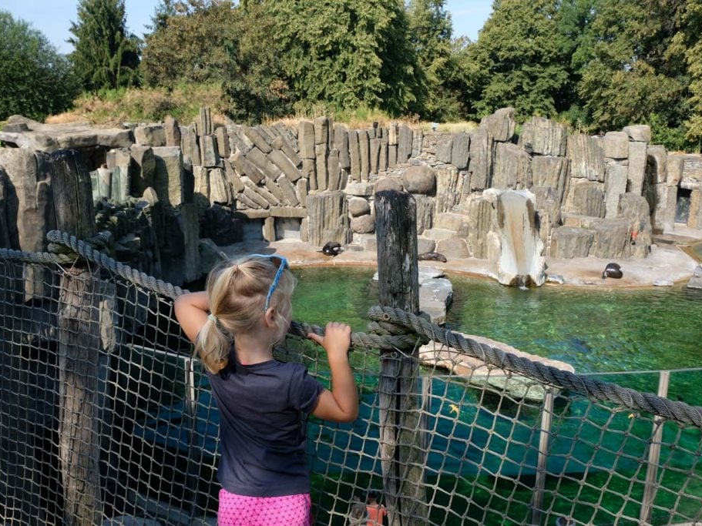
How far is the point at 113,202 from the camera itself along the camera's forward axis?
960 cm

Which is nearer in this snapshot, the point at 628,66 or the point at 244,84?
the point at 244,84

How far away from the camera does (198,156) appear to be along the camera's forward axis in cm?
1553

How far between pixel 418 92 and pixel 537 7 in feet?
28.8

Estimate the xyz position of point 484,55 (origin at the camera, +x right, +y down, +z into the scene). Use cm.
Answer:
(519, -806, 2774)

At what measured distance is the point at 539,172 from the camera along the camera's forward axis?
15.2m

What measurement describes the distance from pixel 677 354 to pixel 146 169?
7953 millimetres

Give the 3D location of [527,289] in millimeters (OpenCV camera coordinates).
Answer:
(2901, 431, 11707)

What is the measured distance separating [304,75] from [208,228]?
8.36 meters

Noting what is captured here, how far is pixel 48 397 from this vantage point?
4.30 meters

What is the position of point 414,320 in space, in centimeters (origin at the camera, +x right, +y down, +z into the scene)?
(17, 15, 187)

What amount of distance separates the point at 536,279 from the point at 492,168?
422cm

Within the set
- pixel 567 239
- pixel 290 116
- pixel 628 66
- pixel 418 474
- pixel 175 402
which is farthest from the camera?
pixel 628 66

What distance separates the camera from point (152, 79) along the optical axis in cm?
2358

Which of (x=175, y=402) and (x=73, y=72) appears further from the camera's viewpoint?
(x=73, y=72)

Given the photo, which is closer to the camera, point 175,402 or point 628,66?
point 175,402

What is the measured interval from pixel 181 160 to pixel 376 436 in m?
7.72

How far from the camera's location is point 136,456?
204 inches

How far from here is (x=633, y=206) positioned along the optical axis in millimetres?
14452

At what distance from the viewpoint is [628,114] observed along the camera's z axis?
22.4m

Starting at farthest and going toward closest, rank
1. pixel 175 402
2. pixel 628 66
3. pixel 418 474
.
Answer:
pixel 628 66
pixel 175 402
pixel 418 474

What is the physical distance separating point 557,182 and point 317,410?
14281 mm

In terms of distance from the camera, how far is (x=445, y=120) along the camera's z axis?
27305 millimetres
